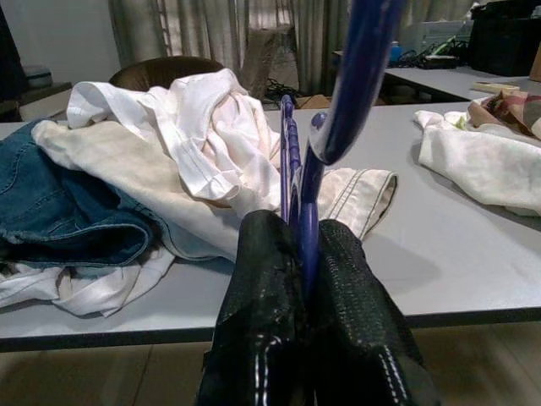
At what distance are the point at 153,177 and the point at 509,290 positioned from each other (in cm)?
32.1

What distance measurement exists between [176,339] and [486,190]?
379 millimetres

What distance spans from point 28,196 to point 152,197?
178 mm

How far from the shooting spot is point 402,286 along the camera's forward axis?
0.969 feet

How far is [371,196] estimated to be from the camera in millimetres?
302

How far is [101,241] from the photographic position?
277mm

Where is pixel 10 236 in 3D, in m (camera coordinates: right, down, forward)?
(-0.203, 0.027, 0.261)

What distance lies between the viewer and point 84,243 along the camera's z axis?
26.6cm

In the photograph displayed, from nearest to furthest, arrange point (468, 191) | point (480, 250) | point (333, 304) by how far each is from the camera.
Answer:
1. point (333, 304)
2. point (480, 250)
3. point (468, 191)

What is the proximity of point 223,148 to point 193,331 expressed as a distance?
0.525ft

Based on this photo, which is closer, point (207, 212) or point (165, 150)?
point (207, 212)

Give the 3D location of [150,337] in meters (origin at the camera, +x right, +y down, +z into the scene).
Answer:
(-0.090, 0.101, 0.251)

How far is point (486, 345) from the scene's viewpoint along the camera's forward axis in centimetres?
97.8

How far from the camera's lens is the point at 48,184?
0.357 m

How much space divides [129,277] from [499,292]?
31.1 centimetres

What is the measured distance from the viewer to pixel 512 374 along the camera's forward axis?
35.48 inches

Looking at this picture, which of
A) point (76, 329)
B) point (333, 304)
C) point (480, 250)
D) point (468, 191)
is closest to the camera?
point (333, 304)

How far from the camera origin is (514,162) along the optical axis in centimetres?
39.9

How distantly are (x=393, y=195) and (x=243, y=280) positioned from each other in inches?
10.65

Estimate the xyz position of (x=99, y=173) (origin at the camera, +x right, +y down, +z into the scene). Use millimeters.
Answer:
(-145, -23, 283)

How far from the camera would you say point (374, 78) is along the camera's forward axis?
0.052 m

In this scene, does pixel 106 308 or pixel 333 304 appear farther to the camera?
pixel 106 308
